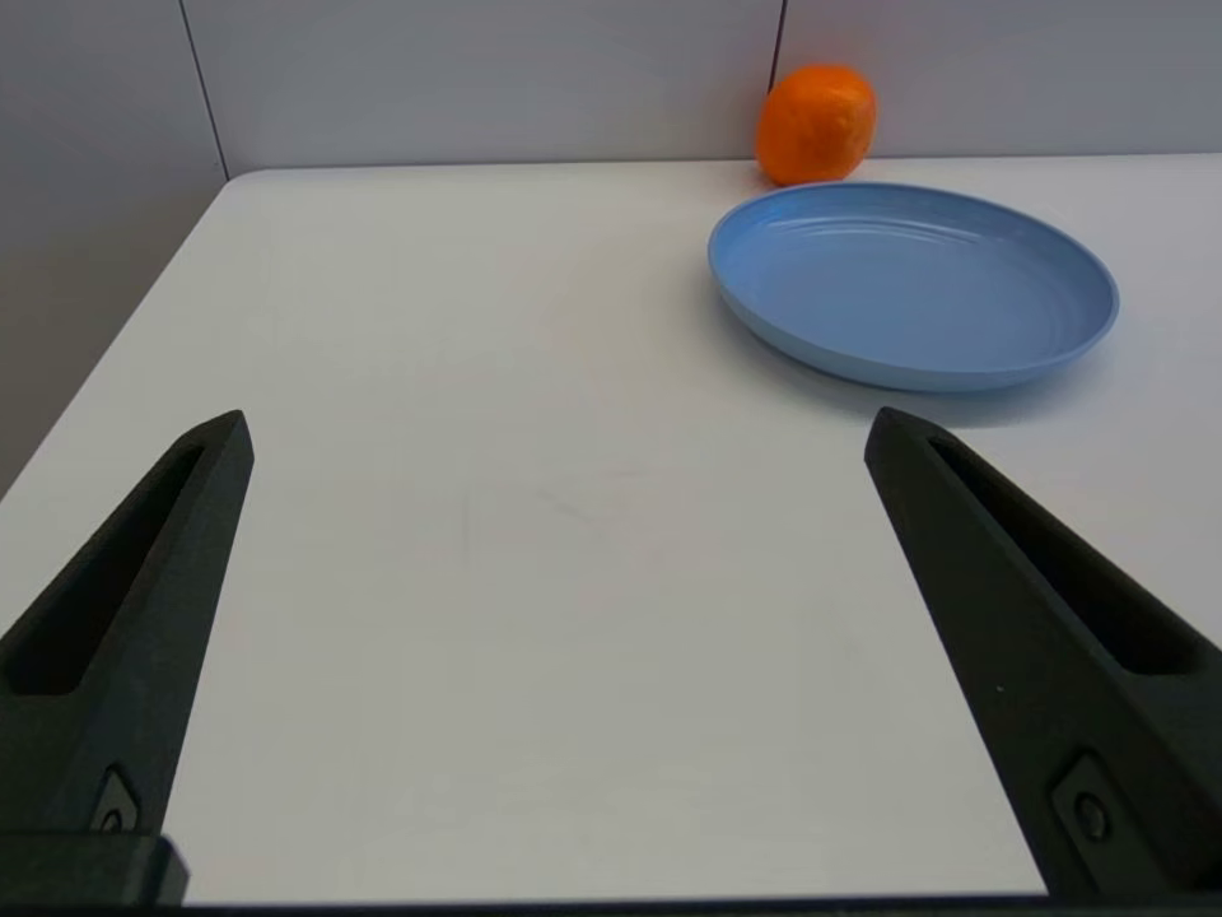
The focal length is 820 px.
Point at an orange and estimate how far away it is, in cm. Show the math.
Pixel: (816, 129)
Edges: (759, 125), (875, 125)
Size in pixels = 875 − 759 = 116 px
True size ≈ 7.1 cm
Distance = focal length × true size / size in pixels = 820 × 7.1 / 116 = 50.2 cm
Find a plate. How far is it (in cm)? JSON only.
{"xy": [900, 284], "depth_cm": 45.4}
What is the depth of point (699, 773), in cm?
25.4
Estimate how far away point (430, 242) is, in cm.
52.2
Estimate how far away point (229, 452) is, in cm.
11.1
